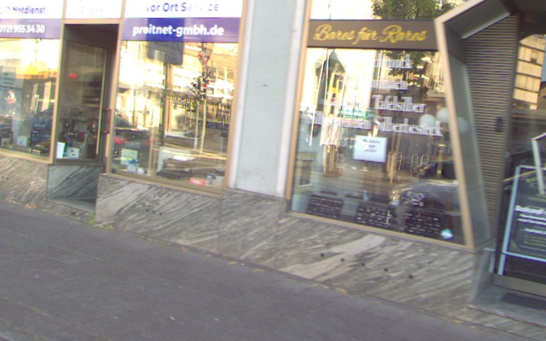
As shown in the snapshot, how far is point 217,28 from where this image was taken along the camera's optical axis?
19.2 feet

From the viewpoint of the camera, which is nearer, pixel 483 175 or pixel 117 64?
pixel 483 175

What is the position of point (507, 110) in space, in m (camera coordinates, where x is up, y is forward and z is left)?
(0.52, 4.98, -2.13)

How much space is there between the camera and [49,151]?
7233mm

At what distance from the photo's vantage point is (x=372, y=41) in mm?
4857

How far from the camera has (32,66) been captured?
365 inches

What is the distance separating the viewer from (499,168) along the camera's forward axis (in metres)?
5.06

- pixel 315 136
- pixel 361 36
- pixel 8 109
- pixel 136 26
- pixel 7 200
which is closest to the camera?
pixel 361 36

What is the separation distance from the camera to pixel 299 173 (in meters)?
5.50

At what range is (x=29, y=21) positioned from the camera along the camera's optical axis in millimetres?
7552

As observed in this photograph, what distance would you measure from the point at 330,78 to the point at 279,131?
81 centimetres

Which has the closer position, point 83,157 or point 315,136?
point 315,136

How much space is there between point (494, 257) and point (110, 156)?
5.22 m

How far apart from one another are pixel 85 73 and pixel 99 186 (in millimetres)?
2917

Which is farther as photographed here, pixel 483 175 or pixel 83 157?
pixel 83 157

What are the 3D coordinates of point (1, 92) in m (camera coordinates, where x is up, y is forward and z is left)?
(1.13, 8.54, 4.04)

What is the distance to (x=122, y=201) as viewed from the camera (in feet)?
21.3

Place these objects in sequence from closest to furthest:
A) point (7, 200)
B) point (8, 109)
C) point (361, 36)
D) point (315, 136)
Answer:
point (361, 36), point (315, 136), point (7, 200), point (8, 109)

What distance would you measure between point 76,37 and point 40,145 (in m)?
1.78

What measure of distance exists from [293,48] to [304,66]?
8.1 inches

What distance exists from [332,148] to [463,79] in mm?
1548

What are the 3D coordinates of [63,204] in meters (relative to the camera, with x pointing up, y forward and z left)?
(-0.40, 7.09, 2.59)

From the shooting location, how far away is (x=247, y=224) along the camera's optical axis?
5.53 m
